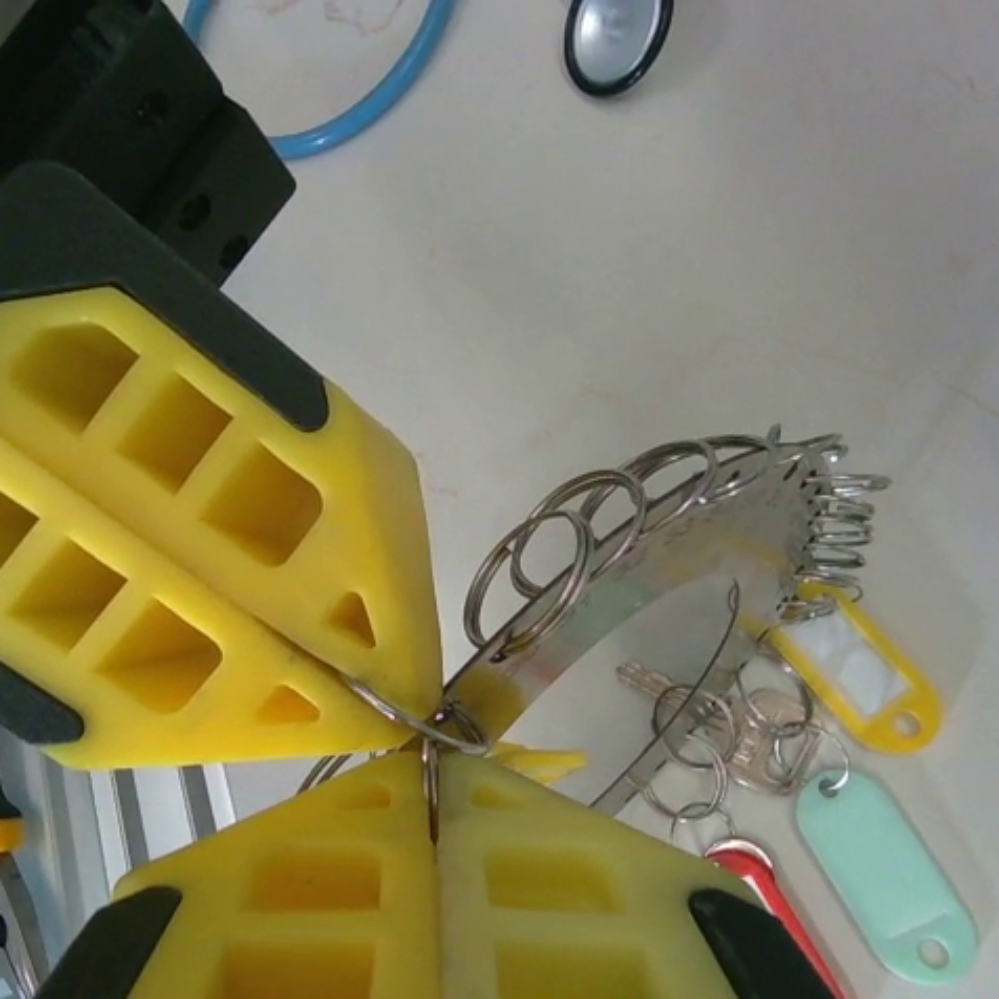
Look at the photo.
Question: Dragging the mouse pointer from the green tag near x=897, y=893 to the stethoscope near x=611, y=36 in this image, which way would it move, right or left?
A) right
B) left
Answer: B) left

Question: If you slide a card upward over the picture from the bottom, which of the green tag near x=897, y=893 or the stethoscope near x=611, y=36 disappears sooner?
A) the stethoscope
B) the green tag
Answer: B) the green tag

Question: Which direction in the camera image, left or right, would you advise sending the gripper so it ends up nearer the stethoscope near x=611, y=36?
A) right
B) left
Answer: A) right

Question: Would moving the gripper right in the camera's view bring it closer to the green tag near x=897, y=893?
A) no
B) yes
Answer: B) yes

